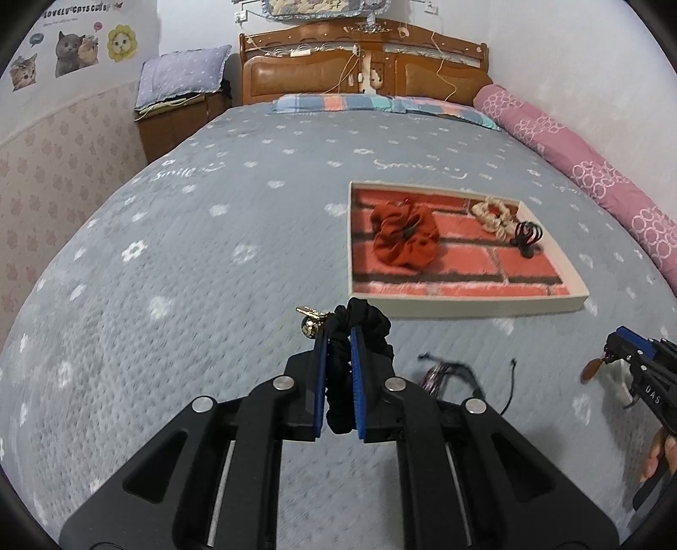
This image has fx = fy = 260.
Is the point at (187,248) or the point at (288,53) the nearer one?
the point at (187,248)
What distance is there between the point at (288,53) and the point at (187,248)?
~1727 millimetres
Now find how far the point at (537,271) is from the point at (517,119).
~1297 millimetres
Is the distance from the camera to the point at (465,385) greater than the distance to the point at (325,492)? True or false?
true
The point at (465,385) to the point at (488,127), how far?
~1520 millimetres
How far does the point at (517,119) lie from the point of view of this shot?
~1015 millimetres
